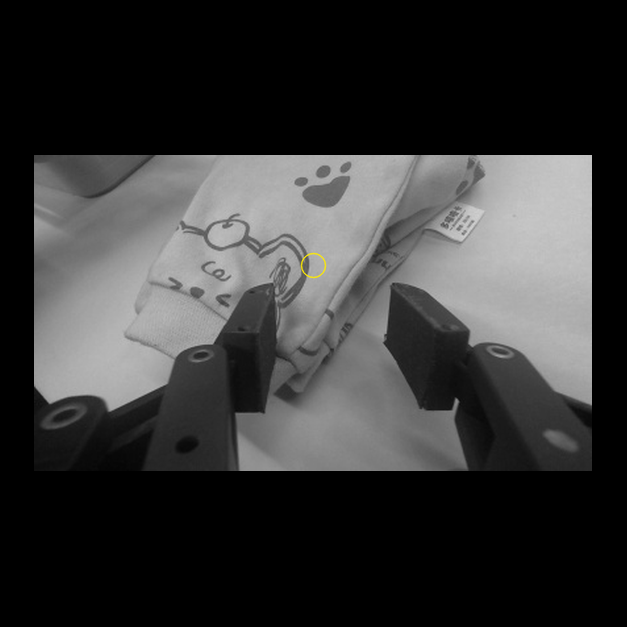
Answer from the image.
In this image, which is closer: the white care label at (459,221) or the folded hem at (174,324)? the folded hem
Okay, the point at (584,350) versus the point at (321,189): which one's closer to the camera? the point at (584,350)
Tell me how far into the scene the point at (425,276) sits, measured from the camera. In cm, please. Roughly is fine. 13cm
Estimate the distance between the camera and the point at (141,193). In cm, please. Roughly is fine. 25cm
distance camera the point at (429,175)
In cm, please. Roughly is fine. 12cm
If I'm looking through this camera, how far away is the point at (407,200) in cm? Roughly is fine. 12cm
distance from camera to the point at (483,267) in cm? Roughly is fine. 12cm
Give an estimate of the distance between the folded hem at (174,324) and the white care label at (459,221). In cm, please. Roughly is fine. 14cm
